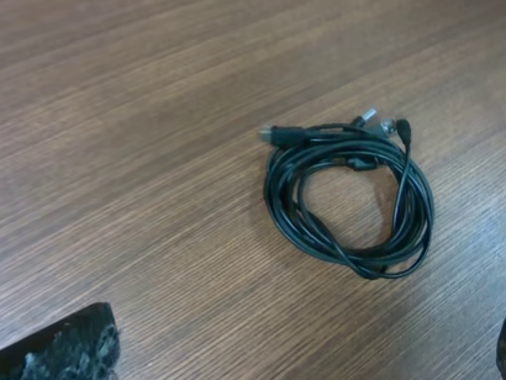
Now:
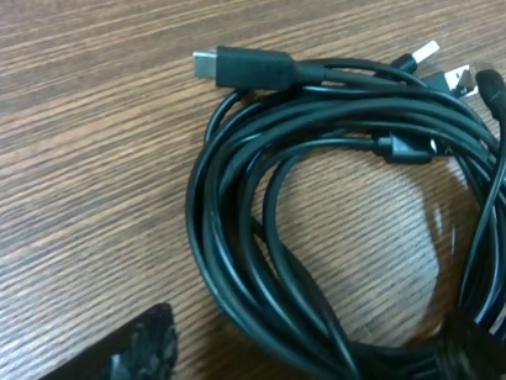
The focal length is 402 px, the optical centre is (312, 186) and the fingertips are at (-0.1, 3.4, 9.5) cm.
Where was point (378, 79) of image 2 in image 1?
[345, 132]
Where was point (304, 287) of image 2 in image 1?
[318, 225]
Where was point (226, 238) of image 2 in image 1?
[284, 210]
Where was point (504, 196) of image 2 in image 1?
[409, 179]
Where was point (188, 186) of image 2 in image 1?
[263, 190]
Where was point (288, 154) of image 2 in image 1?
[305, 172]
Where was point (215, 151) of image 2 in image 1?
[273, 173]
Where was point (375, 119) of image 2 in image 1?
[345, 150]
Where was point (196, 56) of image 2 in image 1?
[261, 132]
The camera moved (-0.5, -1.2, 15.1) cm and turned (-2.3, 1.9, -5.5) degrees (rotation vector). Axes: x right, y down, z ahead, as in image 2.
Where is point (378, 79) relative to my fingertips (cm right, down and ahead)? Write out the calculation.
Match in image 1: (345, 132)
Lens distortion: small
Without the rotation = (345, 132) rotated by (2.3, -1.9, 5.5) degrees = (338, 118)
Parallax in x = 338 - 378 = -40 px
Pixels from centre = 338 - 312 = 26 px
Depth = (focal length × move right - pixels from centre × move ahead) / parallax = (402 × (-0.5) - 26 × 15.1) / (-40) = (-201 - 392.6) / (-40) = -593.6 / (-40) = 14.8 cm
Right of the camera = (x - centre x) × depth / focal length = (378 - 312) × 14.8 / 402 = 2.4 cm
Down from the camera = (y - centre y) × depth / focal length = (79 - 186) × 14.8 / 402 = -3.9 cm
Offset = (right, down, depth) - fingertips = (2.4, -3.9, 14.8) - (-0.1, 3.4, 9.5) = (2.5, -7.3, 5.3) cm
Would closing now pinch that exact spot? no
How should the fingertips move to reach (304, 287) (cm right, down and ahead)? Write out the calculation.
Match in image 1: (318, 225)
Lens distortion: small
Without the rotation = (318, 225) rotated by (2.3, -1.9, 5.5) degrees = (302, 209)
Parallax in y = 209 - 287 = -78 px
Pixels from centre = 209 - 186 = 23 px
Depth = (focal length × move down - pixels from centre × move ahead) / parallax = (402 × (-1.2) - 23 × 15.1) / (-78) = (-482.4 - 347.3) / (-78) = -829.7 / (-78) = 10.6 cm
Right of the camera = (x - centre x) × depth / focal length = (304 - 312) × 10.6 / 402 = -0.2 cm
Down from the camera = (y - centre y) × depth / focal length = (287 - 186) × 10.6 / 402 = 2.7 cm
Offset = (right, down, depth) - fingertips = (-0.2, 2.7, 10.6) - (-0.1, 3.4, 9.5) = (-0.1, -0.7, 1.1) cm
Would closing now pinch that exact spot? maybe
